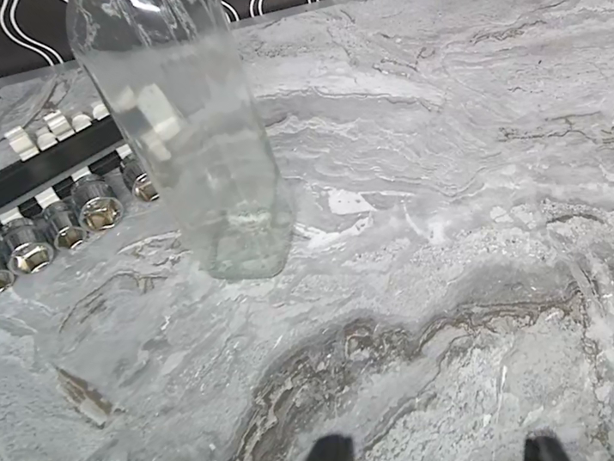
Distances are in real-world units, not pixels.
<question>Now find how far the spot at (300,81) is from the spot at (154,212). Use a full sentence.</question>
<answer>The spot at (154,212) and the spot at (300,81) are 15.3 cm apart.</answer>
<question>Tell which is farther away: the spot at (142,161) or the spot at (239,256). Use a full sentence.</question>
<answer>In this photo, of the spot at (142,161) and the spot at (239,256), the more distant one is the spot at (239,256).</answer>
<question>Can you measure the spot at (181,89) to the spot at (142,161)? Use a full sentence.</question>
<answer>The segment joining the spot at (181,89) and the spot at (142,161) has a length of 5.4 cm.</answer>
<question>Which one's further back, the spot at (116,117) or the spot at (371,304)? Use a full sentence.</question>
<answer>Of the two, the spot at (116,117) and the spot at (371,304), the farther is the spot at (371,304).</answer>
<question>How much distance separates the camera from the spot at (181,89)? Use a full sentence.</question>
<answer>The image puts the spot at (181,89) at a depth of 28.3 cm.</answer>
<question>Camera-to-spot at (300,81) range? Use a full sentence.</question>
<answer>Along the camera's viewing axis, the spot at (300,81) is 50.2 cm out.</answer>
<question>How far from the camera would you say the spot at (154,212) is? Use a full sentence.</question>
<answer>The image puts the spot at (154,212) at a depth of 45.5 cm.</answer>
